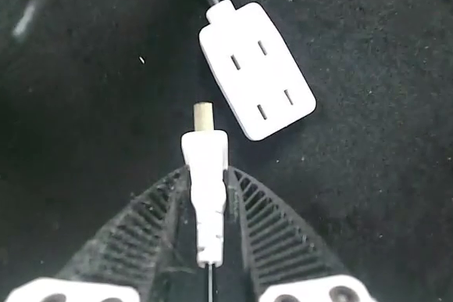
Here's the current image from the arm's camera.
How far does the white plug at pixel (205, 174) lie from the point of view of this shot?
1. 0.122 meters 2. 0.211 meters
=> 1.
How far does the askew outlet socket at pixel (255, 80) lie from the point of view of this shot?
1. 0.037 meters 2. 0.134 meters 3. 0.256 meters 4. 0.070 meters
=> 2.
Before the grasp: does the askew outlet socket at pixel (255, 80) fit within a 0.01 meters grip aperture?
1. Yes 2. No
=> 2.
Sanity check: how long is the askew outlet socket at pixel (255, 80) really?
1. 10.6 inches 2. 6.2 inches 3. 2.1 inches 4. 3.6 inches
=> 3.
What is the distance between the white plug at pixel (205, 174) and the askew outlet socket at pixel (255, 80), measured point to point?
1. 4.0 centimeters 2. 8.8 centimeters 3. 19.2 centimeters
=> 1.
